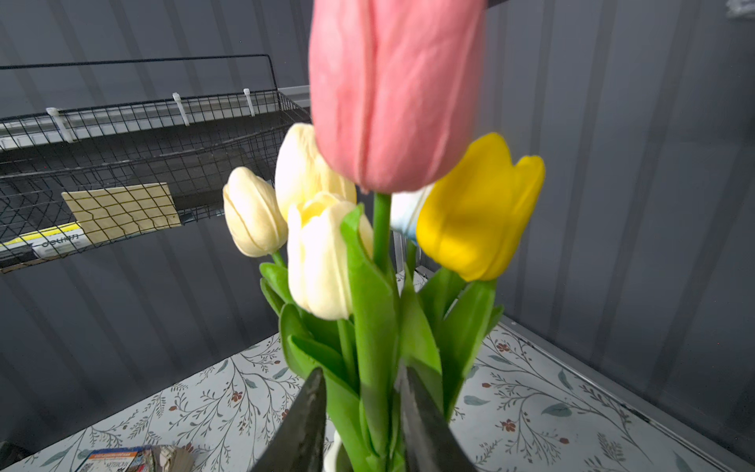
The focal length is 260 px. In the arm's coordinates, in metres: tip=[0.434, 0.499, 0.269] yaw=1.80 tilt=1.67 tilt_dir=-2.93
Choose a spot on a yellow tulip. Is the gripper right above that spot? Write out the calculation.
Yellow tulip: at (318, 269)
Spot straight below the gripper: (367, 382)
Offset right in the image: about -0.012 m
Offset up in the image: about 0.008 m
Image right, in the arm's axes = (cos(yaw), sin(yaw)) = (cos(1.80), sin(1.80)) = (-0.227, 0.974)
Image up, in the arm's axes = (-sin(yaw), cos(yaw)) = (-0.974, -0.227)
Move = offset right * image right + offset up * image up = -0.012 * (-0.227, 0.974) + 0.008 * (-0.974, -0.227) = (-0.005, -0.014) m
Target = tip + move = (0.434, 0.499) + (-0.005, -0.014) = (0.429, 0.485) m
Distance to move = sqrt((-0.005)^2 + (-0.014)^2) = 0.015 m
Lined up (within 0.02 m)? 0.015 < 0.02, so yes
